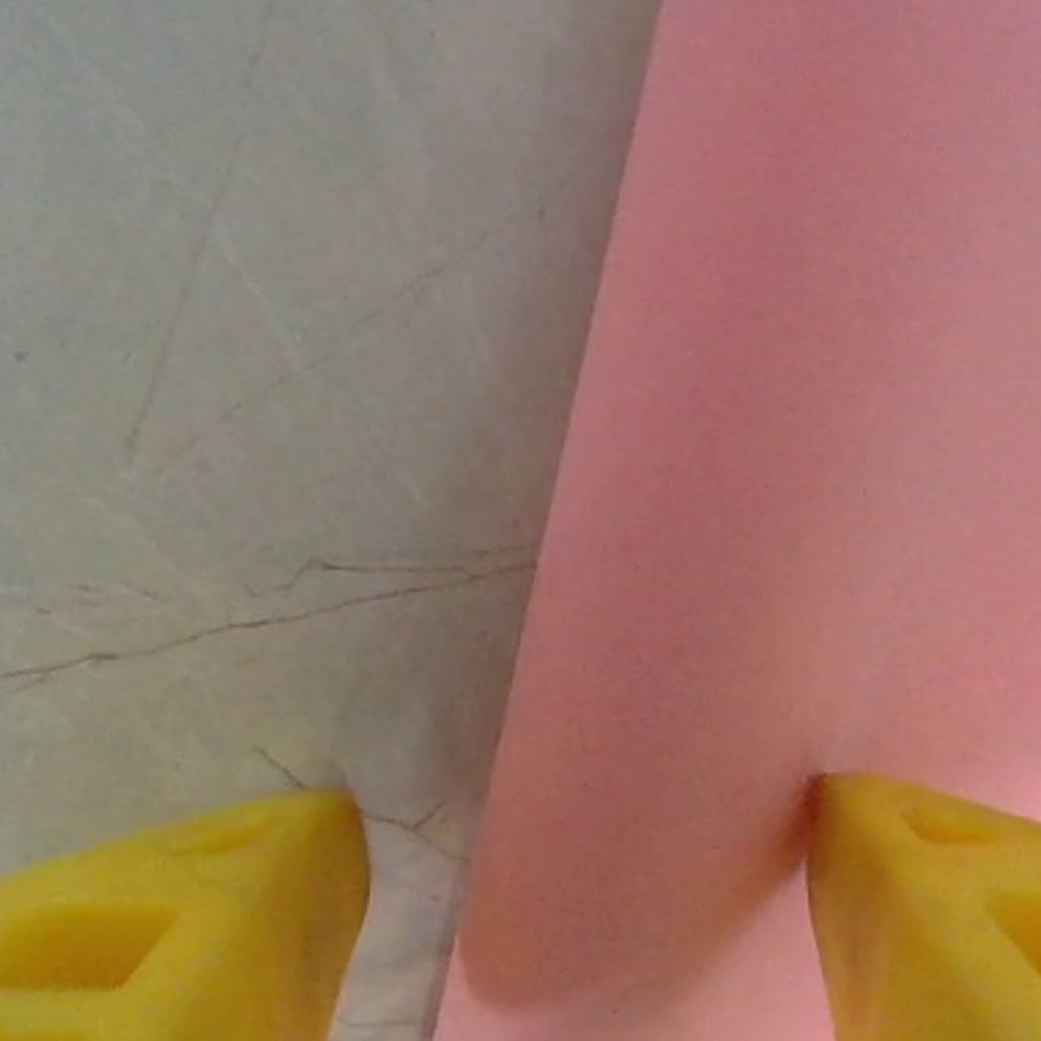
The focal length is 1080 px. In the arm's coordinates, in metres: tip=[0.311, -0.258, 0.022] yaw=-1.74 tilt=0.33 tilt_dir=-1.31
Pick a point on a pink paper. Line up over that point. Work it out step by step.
Pink paper: pixel (1020, 310)
Where the gripper would land: (572, 832)
Offset right in the picture ≈ 0.038 m
Offset up in the picture ≈ 0.044 m
Picture right, in the arm's axes = (cos(yaw), sin(yaw)) = (cos(-1.74), sin(-1.74)) = (-0.168, -0.986)
Picture up, in the arm's axes = (-sin(yaw), cos(yaw)) = (0.986, -0.168)
Move = offset right · picture right + offset up · picture up = 0.038 · (-0.168, -0.986) + 0.044 · (0.986, -0.168) = (0.037, -0.045) m
New position = tip + move = (0.311, -0.258) + (0.037, -0.045) = (0.348, -0.303) m
Distance to move = √(0.037² + (-0.045)²) = 0.058 m
Lined up to begin with (within 0.02 m)? 0.058 ≥ 0.02, so no
